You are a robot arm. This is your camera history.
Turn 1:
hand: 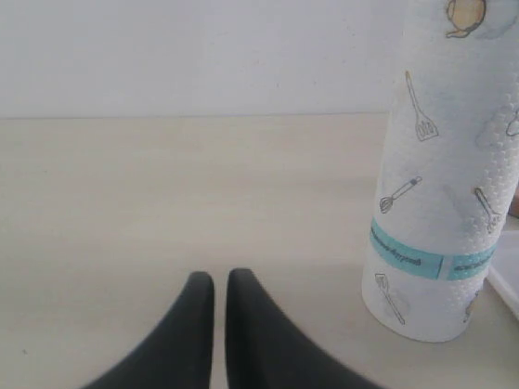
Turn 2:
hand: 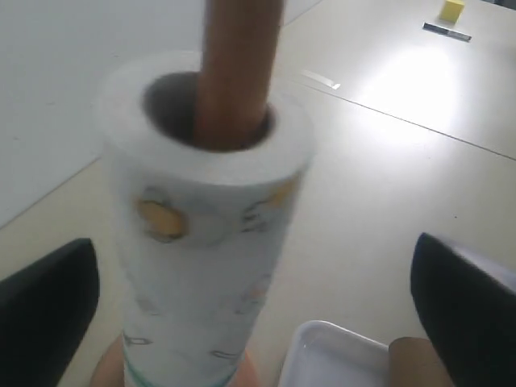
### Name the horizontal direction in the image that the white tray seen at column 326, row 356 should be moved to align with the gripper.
Left

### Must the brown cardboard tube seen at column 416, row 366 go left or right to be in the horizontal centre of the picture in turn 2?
Left

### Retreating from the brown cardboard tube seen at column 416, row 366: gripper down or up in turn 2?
Up

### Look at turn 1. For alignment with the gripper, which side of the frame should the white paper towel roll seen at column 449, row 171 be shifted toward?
Left

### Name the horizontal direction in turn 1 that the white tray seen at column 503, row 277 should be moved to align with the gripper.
Left

